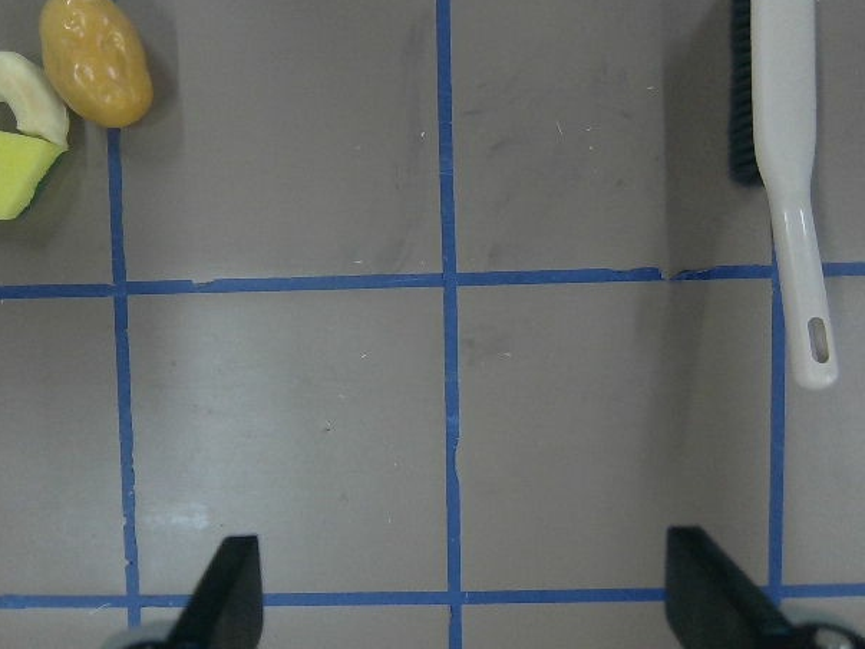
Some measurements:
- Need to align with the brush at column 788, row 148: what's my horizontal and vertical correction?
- right 22.6cm, up 13.0cm
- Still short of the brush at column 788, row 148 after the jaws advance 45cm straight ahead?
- no
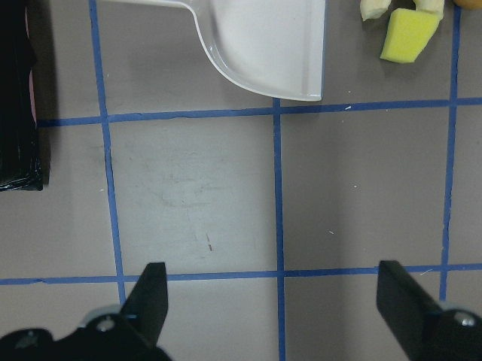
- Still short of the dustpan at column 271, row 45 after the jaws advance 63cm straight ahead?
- no
